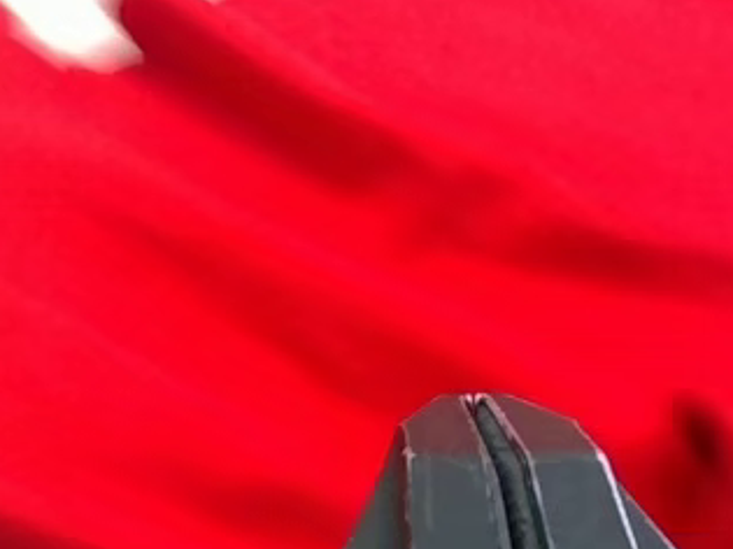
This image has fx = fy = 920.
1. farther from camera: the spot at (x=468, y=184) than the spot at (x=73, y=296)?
yes
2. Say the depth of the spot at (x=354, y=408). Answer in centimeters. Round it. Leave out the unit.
17
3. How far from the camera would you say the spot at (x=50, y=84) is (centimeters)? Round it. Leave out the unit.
26
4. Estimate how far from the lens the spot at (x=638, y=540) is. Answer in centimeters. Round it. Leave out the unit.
7
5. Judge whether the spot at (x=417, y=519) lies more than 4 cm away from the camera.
yes
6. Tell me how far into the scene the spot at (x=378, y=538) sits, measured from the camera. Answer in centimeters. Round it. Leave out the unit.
7
